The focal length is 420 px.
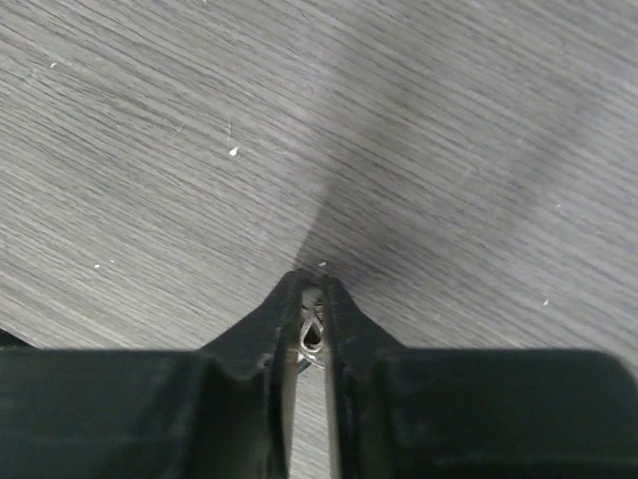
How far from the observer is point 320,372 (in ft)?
0.545

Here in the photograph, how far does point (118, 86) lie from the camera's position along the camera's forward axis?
14.1cm

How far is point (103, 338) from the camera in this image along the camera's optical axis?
7.12 inches

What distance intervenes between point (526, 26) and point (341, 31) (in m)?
0.052

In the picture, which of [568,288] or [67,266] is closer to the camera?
[568,288]

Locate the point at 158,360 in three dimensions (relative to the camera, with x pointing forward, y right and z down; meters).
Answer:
(0.034, -0.013, 0.010)

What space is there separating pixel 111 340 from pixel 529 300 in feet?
0.549

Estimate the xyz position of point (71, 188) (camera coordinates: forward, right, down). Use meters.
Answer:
(0.158, -0.095, -0.019)

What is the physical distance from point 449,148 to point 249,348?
8.7 centimetres

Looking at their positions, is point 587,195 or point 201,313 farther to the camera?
point 201,313

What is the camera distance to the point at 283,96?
132 mm

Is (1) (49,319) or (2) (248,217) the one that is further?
(1) (49,319)

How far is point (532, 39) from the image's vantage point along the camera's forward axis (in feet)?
0.378

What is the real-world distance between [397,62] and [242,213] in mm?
71

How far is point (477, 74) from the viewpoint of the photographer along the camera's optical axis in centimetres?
12.0

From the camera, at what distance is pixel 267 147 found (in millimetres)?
139

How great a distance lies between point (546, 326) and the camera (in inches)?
5.62

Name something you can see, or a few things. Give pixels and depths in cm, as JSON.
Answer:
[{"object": "tiny key", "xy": [313, 336], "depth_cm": 15.3}]
